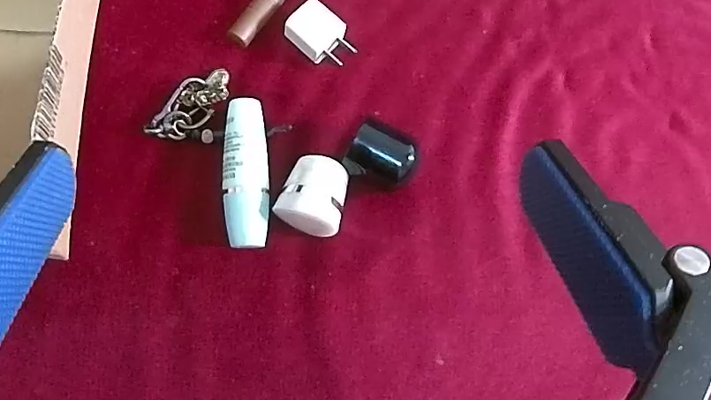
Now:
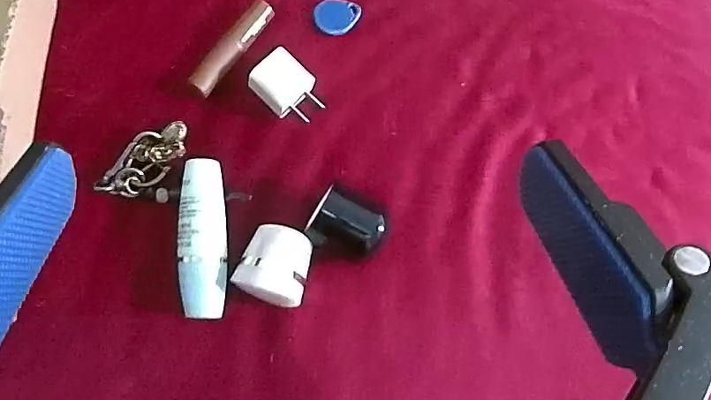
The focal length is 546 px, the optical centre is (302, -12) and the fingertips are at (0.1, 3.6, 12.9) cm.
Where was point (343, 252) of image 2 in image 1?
[377, 181]
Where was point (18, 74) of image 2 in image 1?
[73, 26]
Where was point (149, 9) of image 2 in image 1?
out of view
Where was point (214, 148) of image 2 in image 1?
[255, 90]
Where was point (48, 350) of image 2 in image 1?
[97, 286]
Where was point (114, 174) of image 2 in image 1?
[162, 118]
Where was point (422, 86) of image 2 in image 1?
[447, 33]
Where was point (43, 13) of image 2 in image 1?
out of view
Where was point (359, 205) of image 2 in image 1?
[391, 137]
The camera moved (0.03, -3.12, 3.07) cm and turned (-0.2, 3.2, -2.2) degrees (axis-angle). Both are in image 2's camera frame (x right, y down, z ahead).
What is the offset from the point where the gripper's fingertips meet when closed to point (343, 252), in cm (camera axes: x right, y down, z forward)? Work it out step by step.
Match in image 1: (377, 181)
Lens distortion: too large to triangulate
Depth ≈ 26.8 cm
Right of the camera ≈ 2.2 cm
Down from the camera ≈ 14.2 cm
Offset = (right, down, depth) - fingertips = (2.2, 14.2, 26.8) - (0.1, 3.6, 12.9) = (2.1, 10.6, 13.9) cm
If I closed now, would that point be between the fingertips? no
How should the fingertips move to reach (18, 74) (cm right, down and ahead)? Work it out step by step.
Match in image 1: (73, 26)
Lens distortion: too large to triangulate
Depth ≈ 26.1 cm
Right of the camera ≈ -15.2 cm
Down from the camera ≈ 4.6 cm
Offset = (right, down, depth) - fingertips = (-15.2, 4.6, 26.1) - (0.1, 3.6, 12.9) = (-15.3, 1.0, 13.2) cm
If I closed now, would that point be between the fingertips? no
